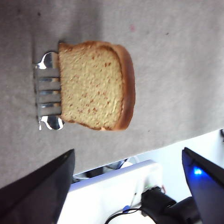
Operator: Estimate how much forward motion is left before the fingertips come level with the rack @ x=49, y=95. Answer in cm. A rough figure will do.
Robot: Around 19 cm.
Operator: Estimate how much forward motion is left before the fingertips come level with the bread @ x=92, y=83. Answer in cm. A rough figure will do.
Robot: Around 15 cm.
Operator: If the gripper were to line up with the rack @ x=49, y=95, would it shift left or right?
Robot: Left.
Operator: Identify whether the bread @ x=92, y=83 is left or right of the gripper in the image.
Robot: Left.
